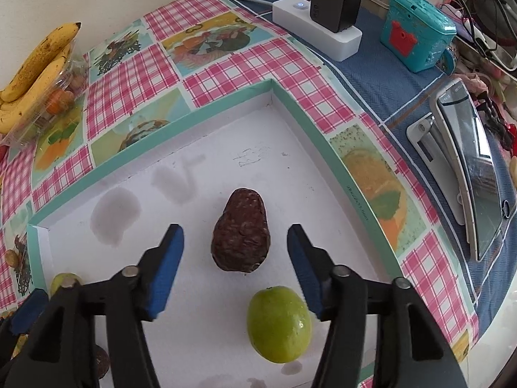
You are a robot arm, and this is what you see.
true width of the brown avocado at (241, 235) (cm) ... 3.4
camera depth of the brown avocado at (241, 235) (cm) ... 12.3
